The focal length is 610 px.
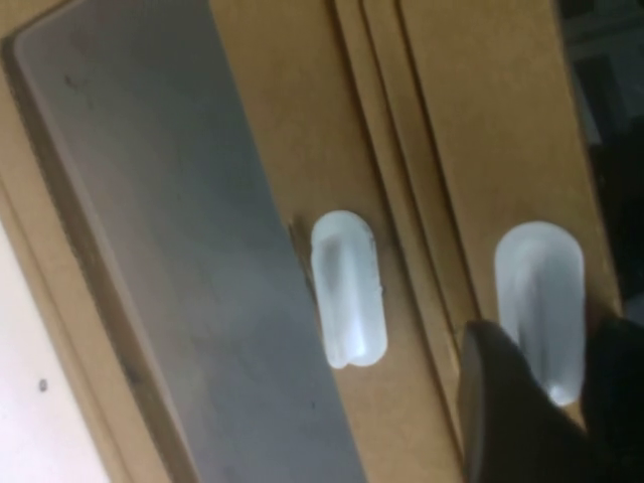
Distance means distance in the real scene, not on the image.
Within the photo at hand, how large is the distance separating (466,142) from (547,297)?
0.034m

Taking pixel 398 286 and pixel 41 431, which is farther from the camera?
pixel 41 431

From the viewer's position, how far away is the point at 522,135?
4.66 inches

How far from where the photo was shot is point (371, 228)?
0.443 feet

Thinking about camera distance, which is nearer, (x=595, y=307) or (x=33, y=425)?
(x=595, y=307)

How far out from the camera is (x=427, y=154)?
12.8 cm

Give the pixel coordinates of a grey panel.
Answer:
(180, 252)

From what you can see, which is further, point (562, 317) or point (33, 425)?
point (33, 425)

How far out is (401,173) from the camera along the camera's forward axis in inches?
5.15

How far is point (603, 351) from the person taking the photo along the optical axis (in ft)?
0.354

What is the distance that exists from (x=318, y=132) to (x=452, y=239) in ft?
0.124

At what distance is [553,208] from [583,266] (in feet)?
0.041

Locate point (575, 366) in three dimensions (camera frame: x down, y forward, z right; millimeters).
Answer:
(23, 120, 51)

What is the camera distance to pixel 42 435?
0.218 metres

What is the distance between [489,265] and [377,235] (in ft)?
0.080

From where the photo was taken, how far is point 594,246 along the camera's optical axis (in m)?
0.118

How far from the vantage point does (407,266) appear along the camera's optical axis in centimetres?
13.4

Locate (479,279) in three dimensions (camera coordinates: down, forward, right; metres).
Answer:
(0.007, 0.128, 0.035)
